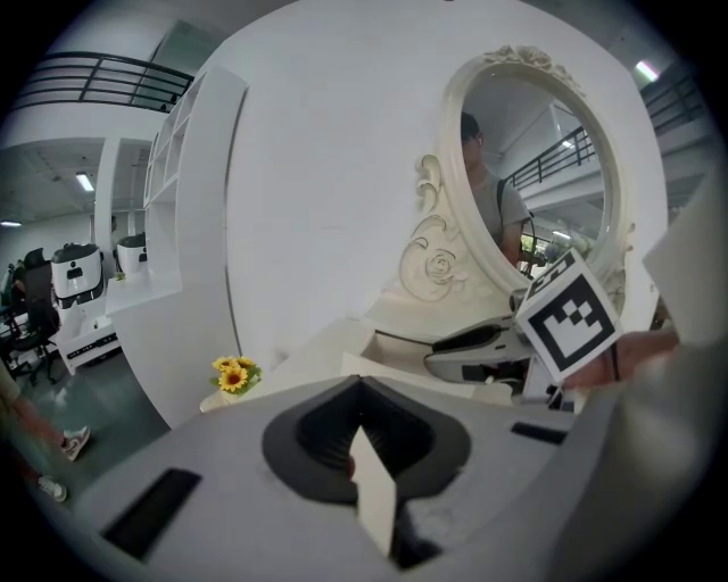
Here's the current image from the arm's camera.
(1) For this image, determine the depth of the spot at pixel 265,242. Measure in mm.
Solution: 612 mm from the camera.
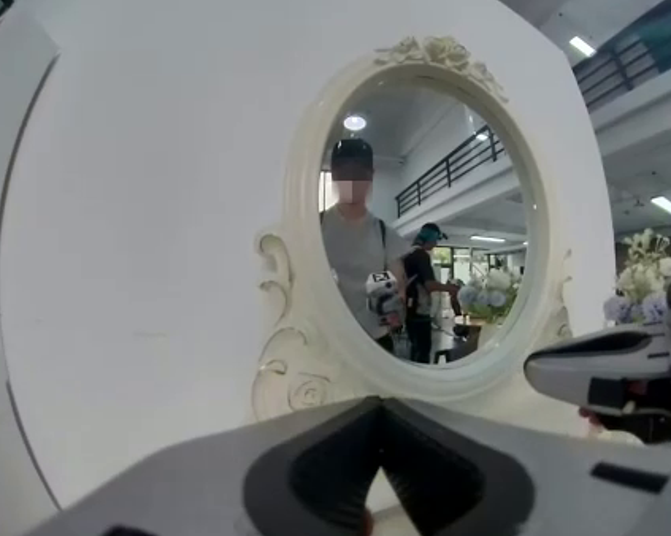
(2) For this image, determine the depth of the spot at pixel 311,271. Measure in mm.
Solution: 321 mm from the camera.
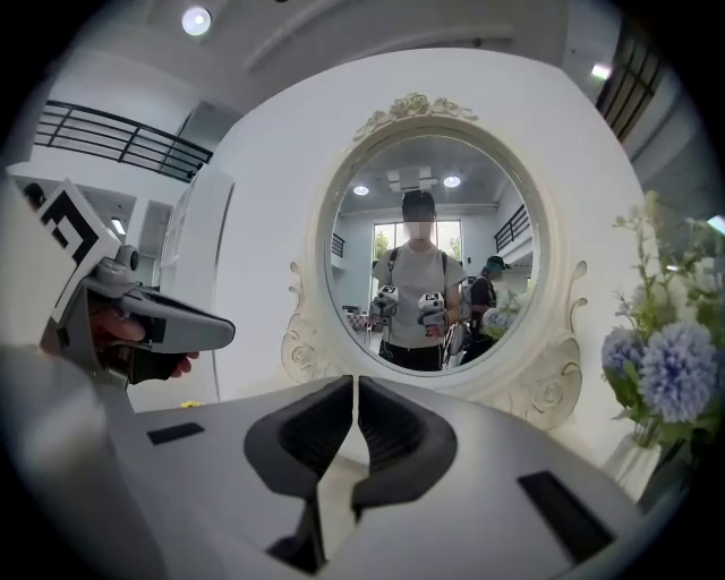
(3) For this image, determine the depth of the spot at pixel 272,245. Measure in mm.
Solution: 605 mm from the camera.
